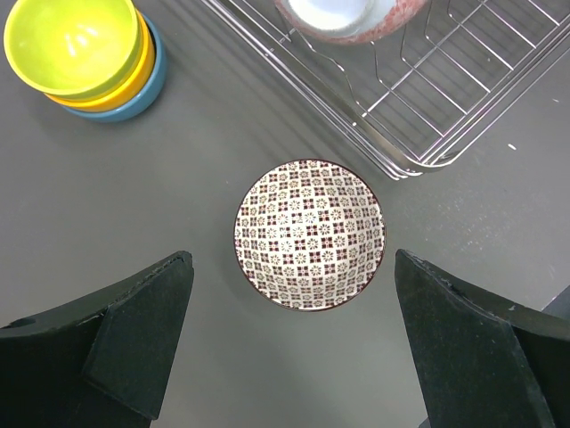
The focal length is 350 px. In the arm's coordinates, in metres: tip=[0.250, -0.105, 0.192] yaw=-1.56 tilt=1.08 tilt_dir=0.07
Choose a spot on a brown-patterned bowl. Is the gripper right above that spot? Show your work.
Brown-patterned bowl: at (311, 234)
Going straight down, the gripper lands at: (311, 271)
Gap right in the picture: about 0.000 m
Gap up in the picture: about 0.029 m
Picture right, in the arm's axes = (cos(yaw), sin(yaw)) = (cos(-1.56), sin(-1.56)) = (0.011, -1.000)
Picture up, in the arm's axes = (-sin(yaw), cos(yaw)) = (1.000, 0.011)
Move = gap right * picture right + gap up * picture up = 0.000 * (0.011, -1.000) + 0.029 * (1.000, 0.011) = (0.029, 0.000) m
Goal = tip + move = (0.250, -0.105) + (0.029, 0.000) = (0.279, -0.105) m
Length of the move = sqrt(0.029^2 + 0.000^2) = 0.029 m
Lined up (within 0.02 m)? 0.029 >= 0.02, so no
